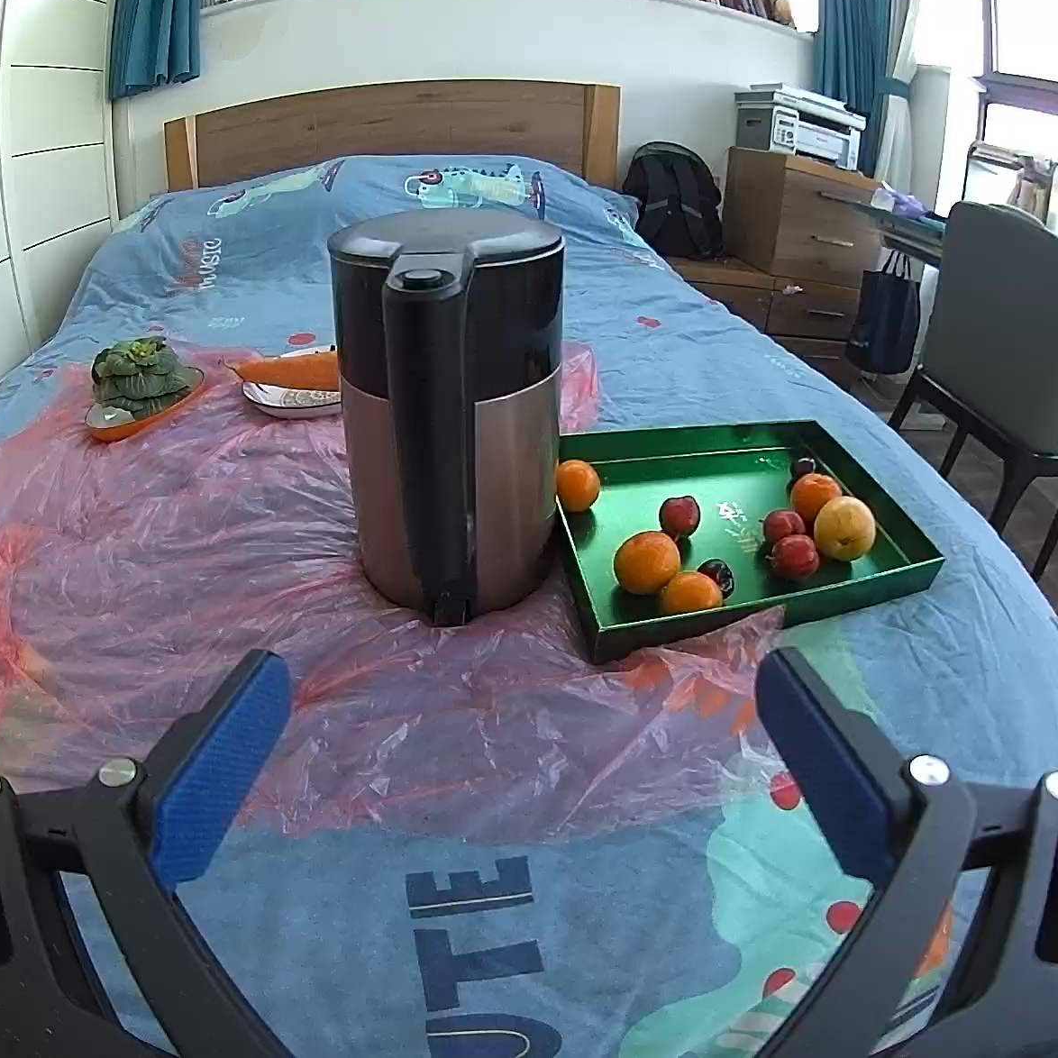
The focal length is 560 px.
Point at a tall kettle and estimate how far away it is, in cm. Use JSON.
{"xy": [446, 303], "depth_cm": 19.1}
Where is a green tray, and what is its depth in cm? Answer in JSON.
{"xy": [731, 469], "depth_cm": 49.9}
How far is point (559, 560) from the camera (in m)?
0.404
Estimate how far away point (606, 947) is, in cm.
18.7
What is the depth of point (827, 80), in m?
1.443
